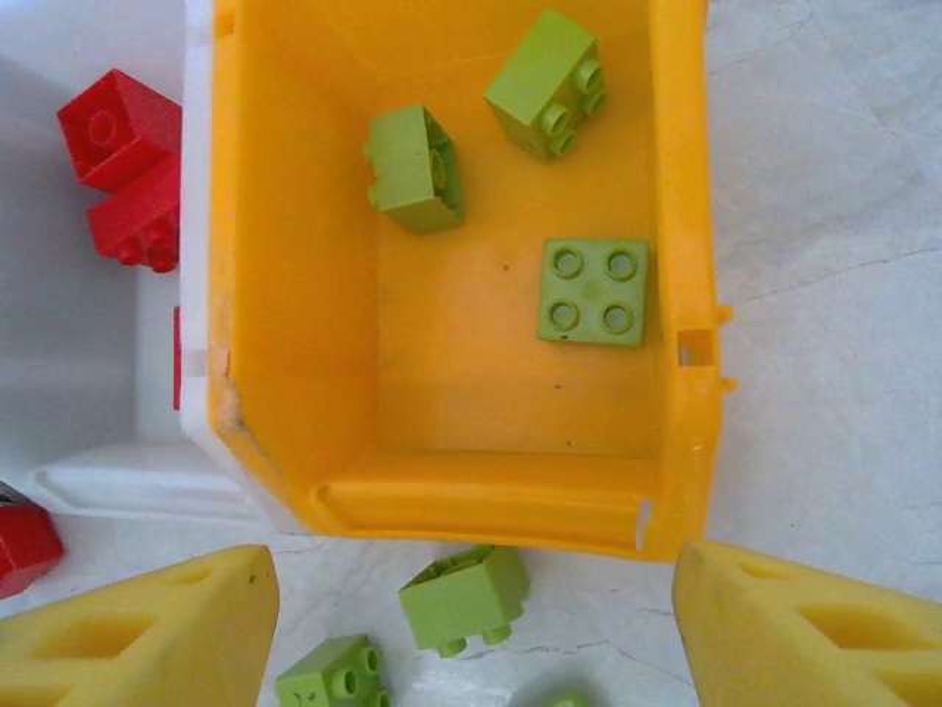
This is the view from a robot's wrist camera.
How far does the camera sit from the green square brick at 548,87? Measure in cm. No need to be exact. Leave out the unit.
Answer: 17
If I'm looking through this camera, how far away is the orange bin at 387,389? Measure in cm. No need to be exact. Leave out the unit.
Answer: 21
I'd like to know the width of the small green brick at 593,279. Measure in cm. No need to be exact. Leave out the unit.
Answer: 3
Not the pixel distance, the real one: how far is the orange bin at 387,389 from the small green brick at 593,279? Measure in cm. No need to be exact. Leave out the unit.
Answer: 9
